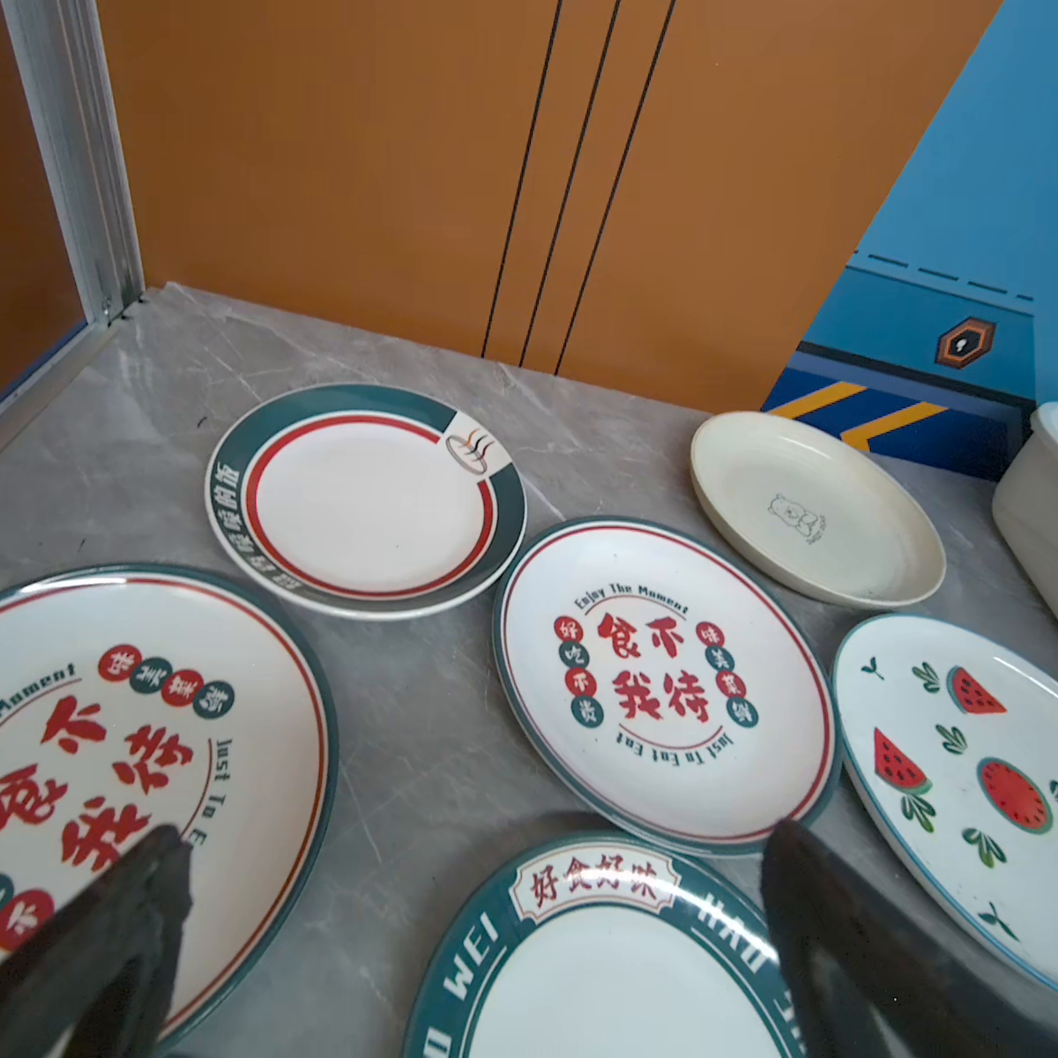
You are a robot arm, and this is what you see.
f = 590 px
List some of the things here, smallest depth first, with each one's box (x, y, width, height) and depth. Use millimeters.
1. watermelon print oval plate: [403, 833, 401, 225]; 253 mm
2. white plate green rim: [402, 832, 401, 226]; 265 mm
3. watermelon print oval plate: [494, 518, 341, 337]; 344 mm
4. watermelon print oval plate: [203, 384, 323, 237]; 392 mm

